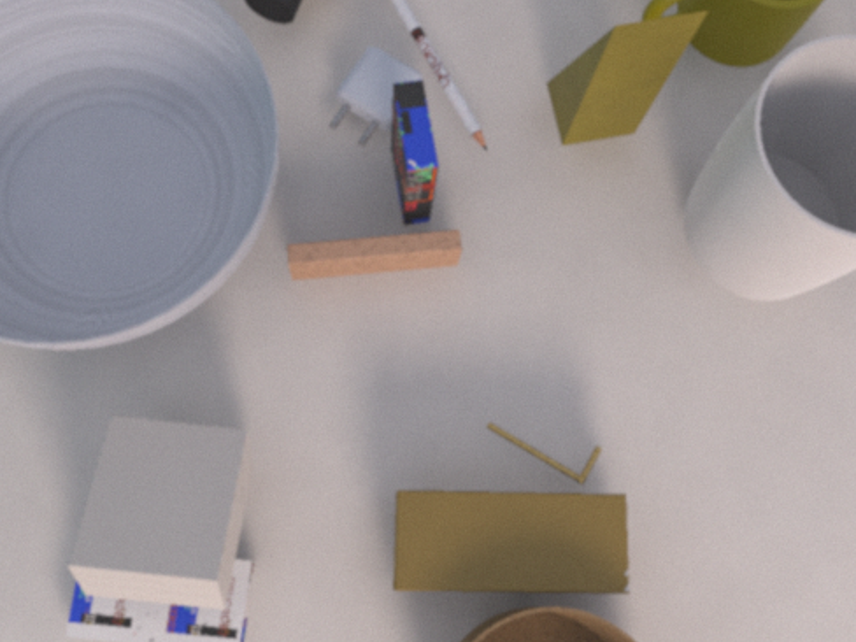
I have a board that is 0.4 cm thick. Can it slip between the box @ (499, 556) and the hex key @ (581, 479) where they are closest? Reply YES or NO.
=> YES
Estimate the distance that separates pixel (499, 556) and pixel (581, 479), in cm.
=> approximately 7.3 cm
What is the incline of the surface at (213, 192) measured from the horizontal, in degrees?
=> approximately 37 degrees
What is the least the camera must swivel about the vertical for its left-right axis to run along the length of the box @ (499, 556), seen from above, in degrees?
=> approximately 1 degree
